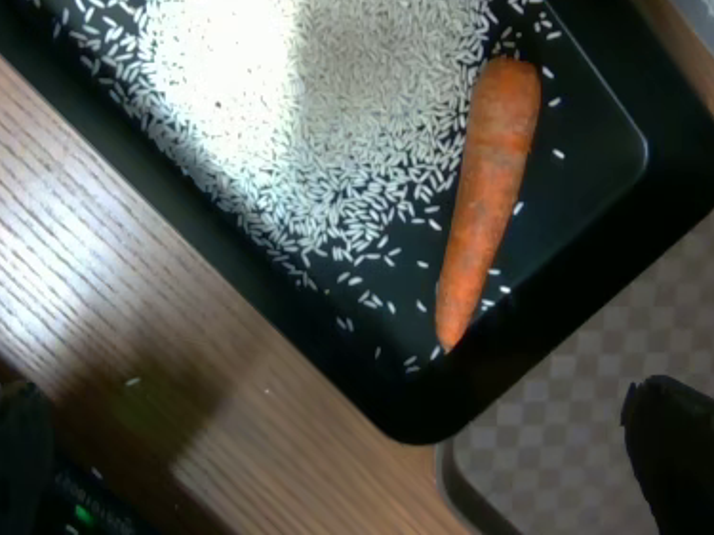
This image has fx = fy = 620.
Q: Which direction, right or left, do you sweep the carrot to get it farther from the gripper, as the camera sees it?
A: right
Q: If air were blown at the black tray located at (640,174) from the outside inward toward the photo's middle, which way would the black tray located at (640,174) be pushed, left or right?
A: left
